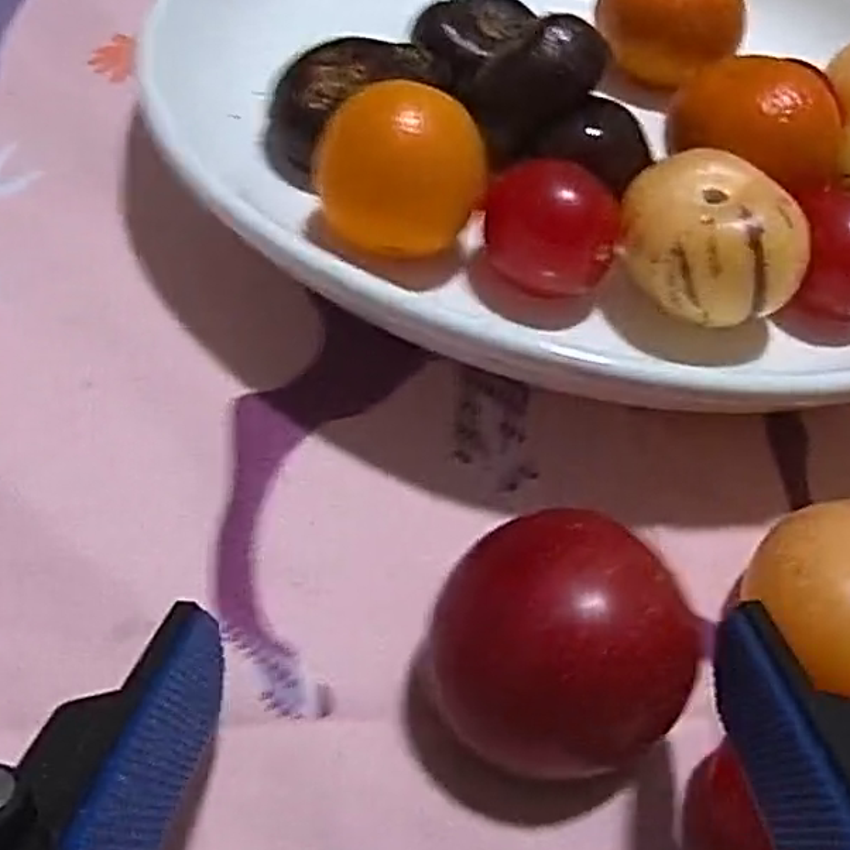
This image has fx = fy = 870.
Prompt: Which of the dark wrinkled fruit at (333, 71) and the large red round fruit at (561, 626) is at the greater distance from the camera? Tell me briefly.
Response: Farther: the dark wrinkled fruit

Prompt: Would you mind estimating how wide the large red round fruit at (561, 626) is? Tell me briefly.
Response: Just about 3.9 centimetres.

